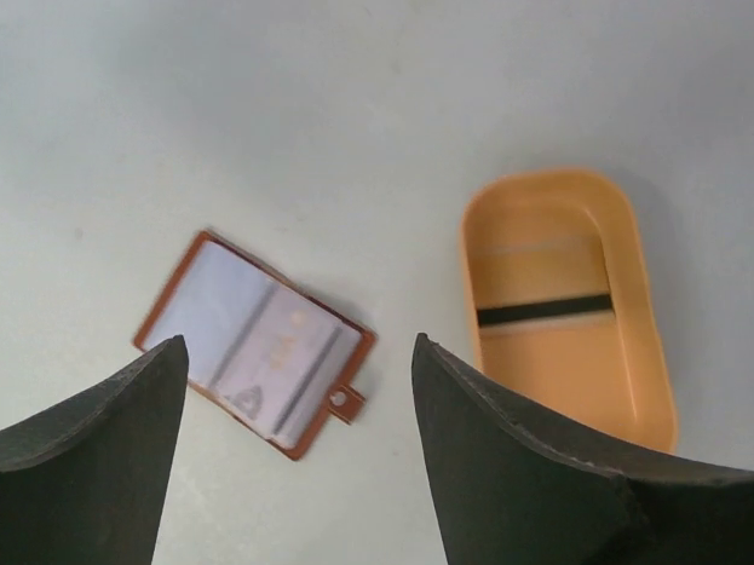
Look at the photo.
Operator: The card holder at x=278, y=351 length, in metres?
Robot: 0.171 m.
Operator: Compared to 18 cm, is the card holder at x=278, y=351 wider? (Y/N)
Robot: N.
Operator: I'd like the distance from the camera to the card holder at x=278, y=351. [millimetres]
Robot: 358 mm.
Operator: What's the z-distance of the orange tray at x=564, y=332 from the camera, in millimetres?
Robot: 338 mm.
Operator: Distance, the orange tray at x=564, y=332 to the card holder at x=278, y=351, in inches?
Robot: 7.4 in.
